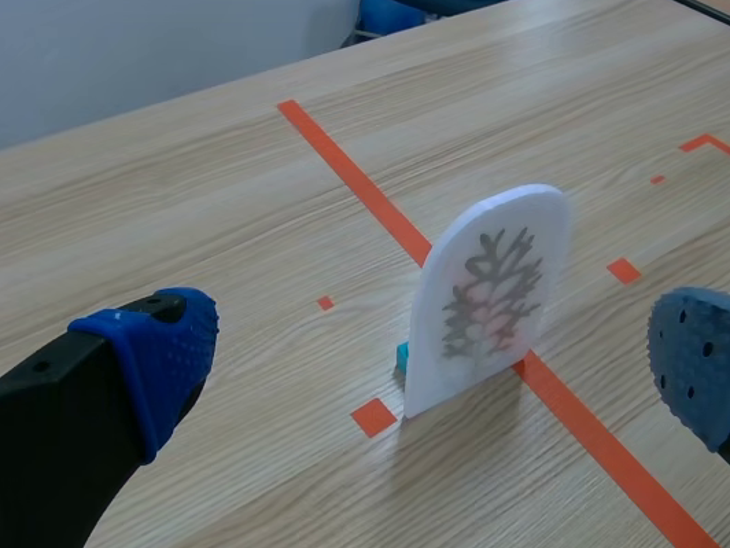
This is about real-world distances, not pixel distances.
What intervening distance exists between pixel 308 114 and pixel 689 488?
0.390 m

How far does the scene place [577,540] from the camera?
26.2cm

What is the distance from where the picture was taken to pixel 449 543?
10.38 inches

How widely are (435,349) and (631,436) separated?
130 millimetres

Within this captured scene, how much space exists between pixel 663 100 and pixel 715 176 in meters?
0.100

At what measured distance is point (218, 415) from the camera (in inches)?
12.11

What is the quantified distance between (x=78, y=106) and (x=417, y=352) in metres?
0.951

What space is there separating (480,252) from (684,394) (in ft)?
0.454

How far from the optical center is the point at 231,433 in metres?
0.301

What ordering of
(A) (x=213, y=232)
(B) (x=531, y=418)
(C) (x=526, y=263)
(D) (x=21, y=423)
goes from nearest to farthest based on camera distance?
(D) (x=21, y=423) → (C) (x=526, y=263) → (B) (x=531, y=418) → (A) (x=213, y=232)

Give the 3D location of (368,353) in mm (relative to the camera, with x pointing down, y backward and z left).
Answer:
(49, -330, -2)

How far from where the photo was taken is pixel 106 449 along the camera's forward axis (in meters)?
0.085

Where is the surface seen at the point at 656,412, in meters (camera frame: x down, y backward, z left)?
(0.080, -0.301, -0.169)

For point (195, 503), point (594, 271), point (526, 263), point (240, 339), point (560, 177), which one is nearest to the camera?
point (526, 263)

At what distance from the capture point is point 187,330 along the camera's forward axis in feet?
0.334

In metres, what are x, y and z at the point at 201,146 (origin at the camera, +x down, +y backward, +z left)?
(-0.104, -0.449, 0.133)

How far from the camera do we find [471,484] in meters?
0.281

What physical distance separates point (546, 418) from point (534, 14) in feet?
1.489

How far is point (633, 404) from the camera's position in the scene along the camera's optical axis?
305mm

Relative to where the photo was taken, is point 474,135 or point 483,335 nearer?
point 483,335

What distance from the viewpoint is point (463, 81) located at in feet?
1.635

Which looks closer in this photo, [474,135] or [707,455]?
[707,455]
